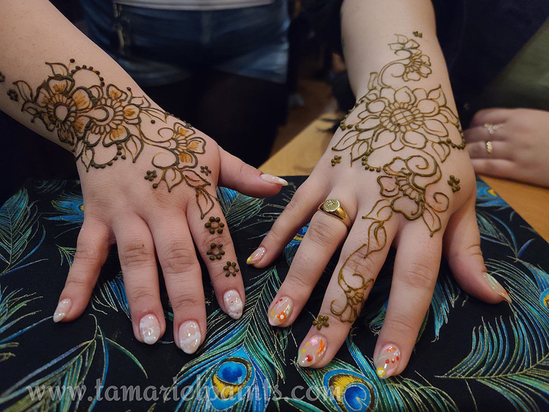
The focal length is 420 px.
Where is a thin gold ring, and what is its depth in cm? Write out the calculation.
Position in the image: (335, 211)
Endpoints: (323, 201), (350, 222)
Apparent span = sqrt((350 - 323)^2 + (222 - 201)^2) = 34 px
Actual span: about 1.9 cm
Distance from the camera = focal length * actual span / apparent span = 420 * 1.9 / 34 = 23.5 cm
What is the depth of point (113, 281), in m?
0.227
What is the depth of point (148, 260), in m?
0.218
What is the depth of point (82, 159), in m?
0.240
